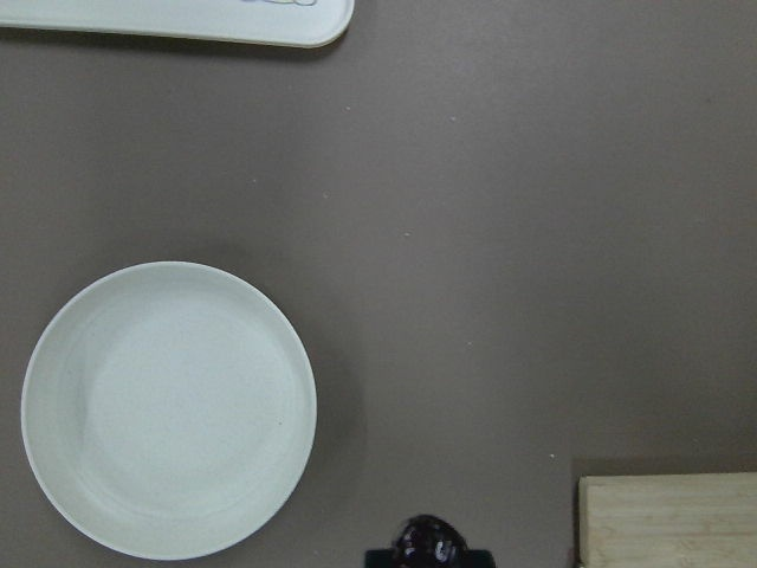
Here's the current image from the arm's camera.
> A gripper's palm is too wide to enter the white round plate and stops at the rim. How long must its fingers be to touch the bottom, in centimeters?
roughly 2.5 cm
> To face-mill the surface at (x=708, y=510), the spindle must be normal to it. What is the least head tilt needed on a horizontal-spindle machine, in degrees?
roughly 89 degrees
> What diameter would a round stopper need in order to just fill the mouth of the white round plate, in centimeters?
roughly 19.0 cm
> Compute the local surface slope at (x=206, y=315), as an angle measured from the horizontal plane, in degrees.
roughly 3 degrees
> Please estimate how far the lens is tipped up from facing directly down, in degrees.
roughly 3 degrees
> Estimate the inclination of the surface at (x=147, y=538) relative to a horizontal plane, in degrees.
roughly 52 degrees
